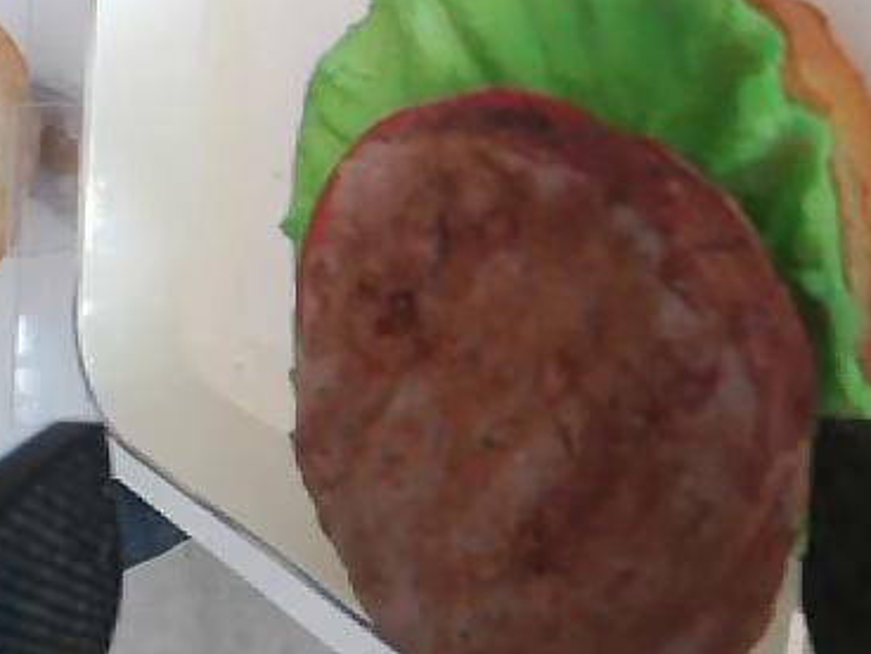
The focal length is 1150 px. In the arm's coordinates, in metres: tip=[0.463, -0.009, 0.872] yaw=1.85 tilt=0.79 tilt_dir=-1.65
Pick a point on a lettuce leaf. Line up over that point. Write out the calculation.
Lettuce leaf: at (569, 5)
Going straight down, the gripper lands at: (672, 422)
Error right in the image ~ -0.032 m
Error up in the image ~ 0.056 m
Image right, in the arm's axes = (cos(yaw), sin(yaw)) = (cos(1.85), sin(1.85)) = (-0.276, 0.961)
Image up, in the arm's axes = (-sin(yaw), cos(yaw)) = (-0.961, -0.276)
Move = error right * image right + error up * image up = -0.032 * (-0.276, 0.961) + 0.056 * (-0.961, -0.276) = (-0.045, -0.046) m
New position = tip + move = (0.463, -0.009) + (-0.045, -0.046) = (0.418, -0.055) m
Distance to move = sqrt((-0.045)**2 + (-0.046)**2) = 0.064 m
Lined up before moving (within 0.02 m)? 0.064 >= 0.02, so no
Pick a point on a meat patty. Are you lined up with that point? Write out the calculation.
Meat patty: at (555, 373)
Going straight down, the gripper lands at: (672, 422)
Error right in the image ~ -0.019 m
Error up in the image ~ 0.003 m
Image right, in the arm's axes = (cos(yaw), sin(yaw)) = (cos(1.85), sin(1.85)) = (-0.276, 0.961)
Image up, in the arm's axes = (-sin(yaw), cos(yaw)) = (-0.961, -0.276)
Move = error right * image right + error up * image up = -0.019 * (-0.276, 0.961) + 0.003 * (-0.961, -0.276) = (0.002, -0.019) m
New position = tip + move = (0.463, -0.009) + (0.002, -0.019) = (0.465, -0.028) m
Distance to move = sqrt(0.002**2 + (-0.019)**2) = 0.019 m
Lined up (within 0.02 m)? 0.019 < 0.02, so yes
